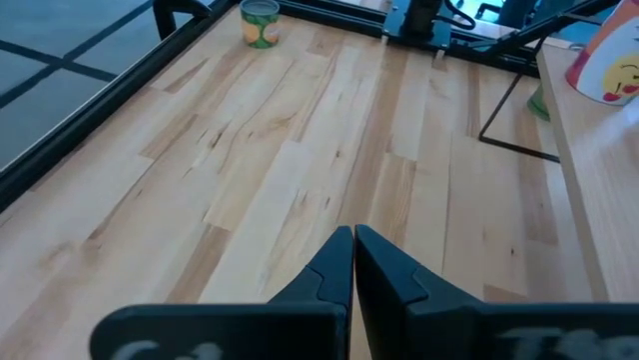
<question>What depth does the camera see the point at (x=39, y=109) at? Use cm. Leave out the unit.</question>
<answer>162.3</answer>
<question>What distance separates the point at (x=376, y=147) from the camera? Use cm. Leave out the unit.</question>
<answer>44.2</answer>
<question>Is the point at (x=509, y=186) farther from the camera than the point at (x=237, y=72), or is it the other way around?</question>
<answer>point at (x=237, y=72)</answer>
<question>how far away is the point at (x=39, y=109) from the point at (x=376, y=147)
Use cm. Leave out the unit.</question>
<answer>194.4</answer>
